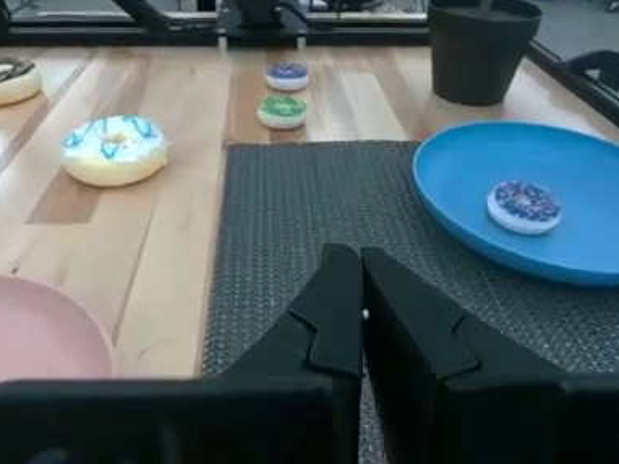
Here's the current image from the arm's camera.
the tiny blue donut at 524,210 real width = 2.0 inches
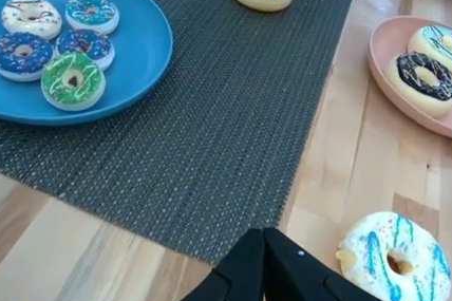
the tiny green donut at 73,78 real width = 1.8 inches
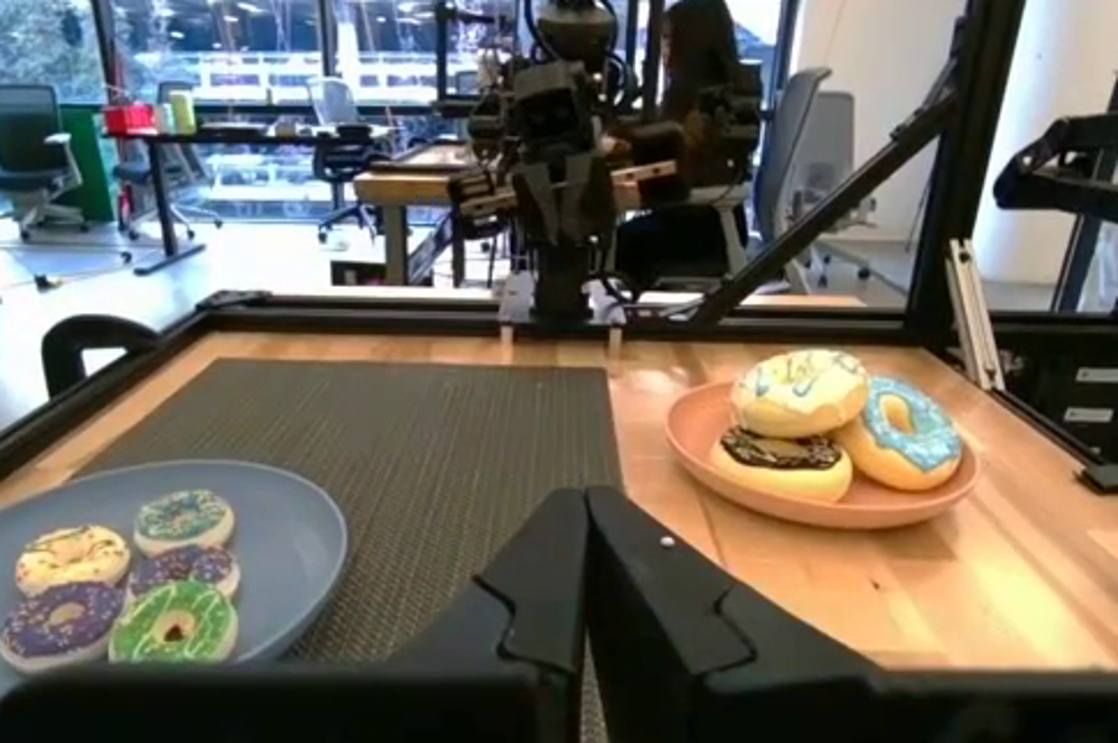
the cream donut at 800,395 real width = 3.1 inches
